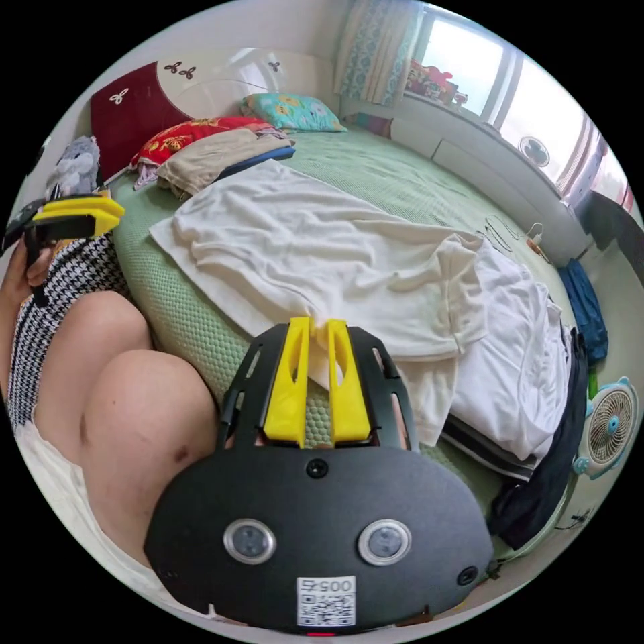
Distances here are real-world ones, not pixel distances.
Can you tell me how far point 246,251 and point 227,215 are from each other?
0.350ft

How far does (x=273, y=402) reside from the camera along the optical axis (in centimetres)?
6.9

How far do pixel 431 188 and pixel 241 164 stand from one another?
1.785ft

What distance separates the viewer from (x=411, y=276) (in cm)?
19.5

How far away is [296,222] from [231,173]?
23.1 cm

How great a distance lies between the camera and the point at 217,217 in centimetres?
24.2

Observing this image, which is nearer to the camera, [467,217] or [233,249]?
[233,249]

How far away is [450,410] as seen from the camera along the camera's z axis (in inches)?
5.27

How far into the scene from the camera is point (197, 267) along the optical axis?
0.205 metres

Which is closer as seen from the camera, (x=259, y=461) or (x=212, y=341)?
(x=259, y=461)

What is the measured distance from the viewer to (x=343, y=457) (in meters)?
0.047

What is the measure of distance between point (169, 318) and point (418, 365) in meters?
0.278

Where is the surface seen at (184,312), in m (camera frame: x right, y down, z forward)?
(-0.161, -0.015, 0.181)

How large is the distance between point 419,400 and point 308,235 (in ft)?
0.771

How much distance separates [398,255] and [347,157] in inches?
18.50

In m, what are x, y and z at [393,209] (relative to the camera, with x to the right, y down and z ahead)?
(0.131, -0.217, 0.301)

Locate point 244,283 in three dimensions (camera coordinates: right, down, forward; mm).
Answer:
(-87, -45, 191)

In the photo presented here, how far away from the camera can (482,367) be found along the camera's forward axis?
0.140 meters

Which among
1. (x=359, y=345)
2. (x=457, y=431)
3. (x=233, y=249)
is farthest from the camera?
(x=233, y=249)

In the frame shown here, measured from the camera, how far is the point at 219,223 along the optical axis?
0.237 meters

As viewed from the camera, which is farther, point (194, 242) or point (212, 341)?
point (194, 242)

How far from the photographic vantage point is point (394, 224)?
0.240m

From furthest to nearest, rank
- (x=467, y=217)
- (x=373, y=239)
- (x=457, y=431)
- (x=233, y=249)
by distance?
(x=467, y=217) → (x=373, y=239) → (x=233, y=249) → (x=457, y=431)
